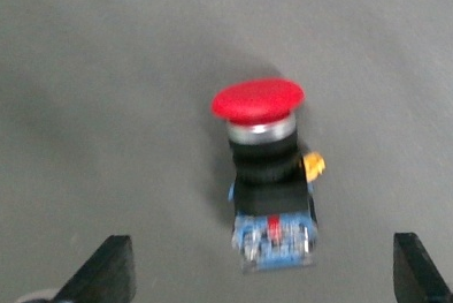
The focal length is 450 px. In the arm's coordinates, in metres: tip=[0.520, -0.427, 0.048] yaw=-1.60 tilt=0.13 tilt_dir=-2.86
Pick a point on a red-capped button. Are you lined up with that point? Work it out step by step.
Red-capped button: at (266, 172)
Going straight down, the gripper lands at: (266, 227)
Offset right in the image ≈ 0.000 m
Offset up in the image ≈ 0.026 m
Image right, in the arm's axes = (cos(yaw), sin(yaw)) = (cos(-1.60), sin(-1.60)) = (-0.029, -1.000)
Image up, in the arm's axes = (-sin(yaw), cos(yaw)) = (1.000, -0.029)
Move = offset right × image right + offset up × image up = 0.000 × (-0.029, -1.000) + 0.026 × (1.000, -0.029) = (0.026, -0.001) m
Target = tip + move = (0.520, -0.427) + (0.026, -0.001) = (0.546, -0.428) m
Distance to move = √(0.026² + (-0.001)²) = 0.026 m
Lined up (within 0.02 m)? 0.026 ≥ 0.02, so no
